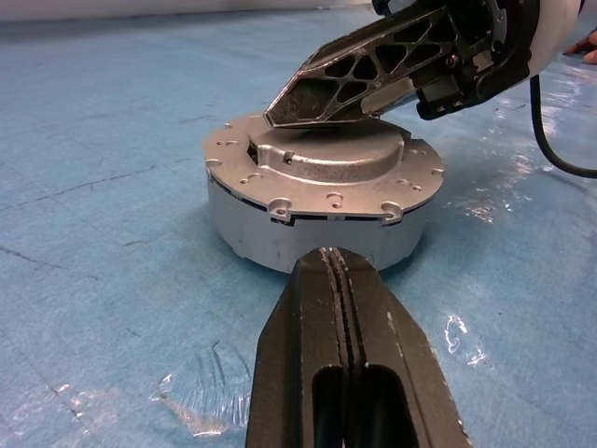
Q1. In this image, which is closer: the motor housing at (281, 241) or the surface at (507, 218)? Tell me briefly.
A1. The motor housing at (281, 241) is the nearer one.

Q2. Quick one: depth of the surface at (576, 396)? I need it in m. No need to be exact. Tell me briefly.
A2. The surface at (576, 396) sits about 0.11 meters away.

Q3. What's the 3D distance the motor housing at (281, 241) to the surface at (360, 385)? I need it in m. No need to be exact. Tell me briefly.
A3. It's about 0.07 meters.

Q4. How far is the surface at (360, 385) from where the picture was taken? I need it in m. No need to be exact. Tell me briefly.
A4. Looks like 0.06 meters.

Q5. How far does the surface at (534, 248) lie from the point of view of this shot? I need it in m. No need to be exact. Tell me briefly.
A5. It's roughly 0.17 meters from the lens.

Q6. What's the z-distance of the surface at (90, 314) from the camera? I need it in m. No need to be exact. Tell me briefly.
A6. Estimated at 0.12 meters.

